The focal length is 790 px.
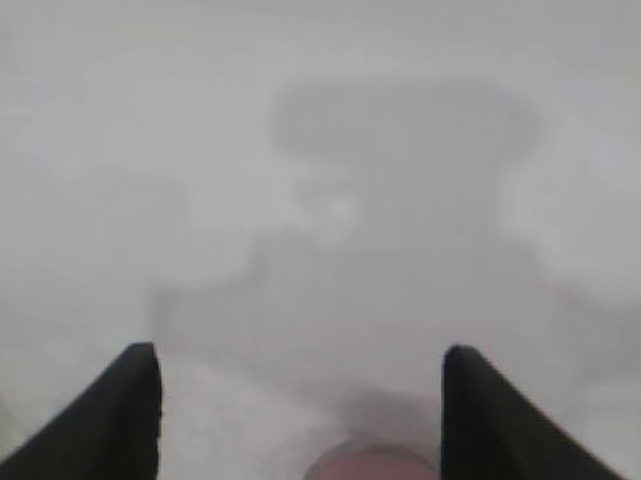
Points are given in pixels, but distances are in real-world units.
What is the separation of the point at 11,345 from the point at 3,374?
0.01 meters

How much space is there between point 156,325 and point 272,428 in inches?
2.28

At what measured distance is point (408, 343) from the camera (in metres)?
0.29

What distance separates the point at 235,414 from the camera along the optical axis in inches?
11.65

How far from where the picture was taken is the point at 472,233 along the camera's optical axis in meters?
0.28

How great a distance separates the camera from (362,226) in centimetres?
28.8

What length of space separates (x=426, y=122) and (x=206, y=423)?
138 millimetres

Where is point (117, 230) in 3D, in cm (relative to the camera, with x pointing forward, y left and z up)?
(29.9, 7.7, 0.4)

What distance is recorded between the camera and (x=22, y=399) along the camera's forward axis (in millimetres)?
306

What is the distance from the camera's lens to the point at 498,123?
0.920ft

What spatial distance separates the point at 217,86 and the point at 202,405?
4.69 inches

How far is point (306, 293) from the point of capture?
0.954ft

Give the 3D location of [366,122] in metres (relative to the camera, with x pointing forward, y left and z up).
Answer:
(0.286, -0.017, 0.043)

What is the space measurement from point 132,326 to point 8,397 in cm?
5.7

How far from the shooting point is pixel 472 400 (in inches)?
4.11

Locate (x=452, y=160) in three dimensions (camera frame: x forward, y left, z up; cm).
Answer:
(28.3, -4.7, 2.9)

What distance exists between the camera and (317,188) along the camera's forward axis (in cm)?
28.9

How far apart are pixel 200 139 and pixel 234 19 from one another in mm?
47
